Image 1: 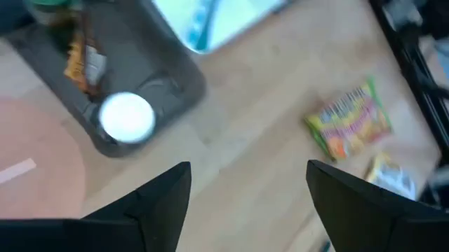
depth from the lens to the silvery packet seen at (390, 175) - 485 mm
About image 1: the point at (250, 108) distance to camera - 384 mm
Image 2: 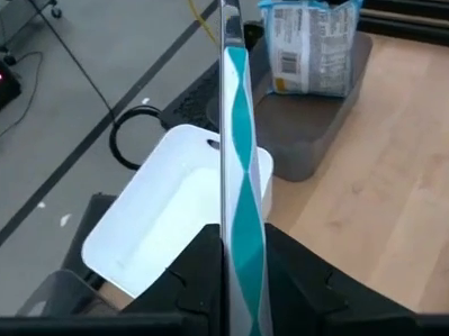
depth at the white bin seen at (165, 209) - 458 mm
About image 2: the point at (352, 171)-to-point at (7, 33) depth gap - 1976 mm
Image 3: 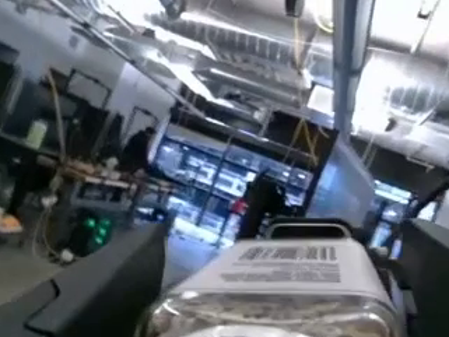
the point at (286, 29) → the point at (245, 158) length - 1676 mm
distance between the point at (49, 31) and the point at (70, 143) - 1455 mm
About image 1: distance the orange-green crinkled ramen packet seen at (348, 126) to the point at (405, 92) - 300 mm
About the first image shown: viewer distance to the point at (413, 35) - 541 mm
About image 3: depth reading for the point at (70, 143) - 4645 mm
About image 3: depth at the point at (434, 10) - 3034 mm
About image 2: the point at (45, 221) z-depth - 1574 mm
